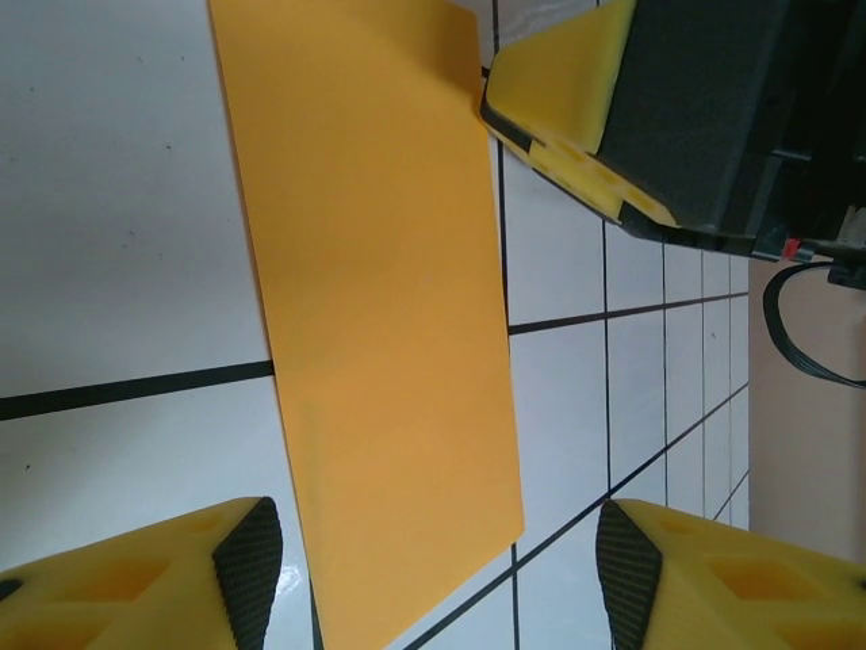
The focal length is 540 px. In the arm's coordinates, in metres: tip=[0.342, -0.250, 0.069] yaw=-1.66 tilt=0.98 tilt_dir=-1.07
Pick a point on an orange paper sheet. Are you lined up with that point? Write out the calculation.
Orange paper sheet: at (353, 94)
Going straight down, the gripper lands at: (249, 470)
Error right in the image ≈ 0.031 m
Error up in the image ≈ 0.103 m
Image right, in the arm's axes = (cos(yaw), sin(yaw)) = (cos(-1.66), sin(-1.66)) = (-0.089, -0.996)
Image up, in the arm's axes = (-sin(yaw), cos(yaw)) = (0.996, -0.089)
Move = error right × image right + error up × image up = 0.031 × (-0.089, -0.996) + 0.103 × (0.996, -0.089) = (0.100, -0.040) m
New position = tip + move = (0.342, -0.250) + (0.100, -0.040) = (0.442, -0.290) m
Distance to move = √(0.100² + (-0.040)²) = 0.108 m
Lined up (within 0.02 m)? 0.108 ≥ 0.02, so no
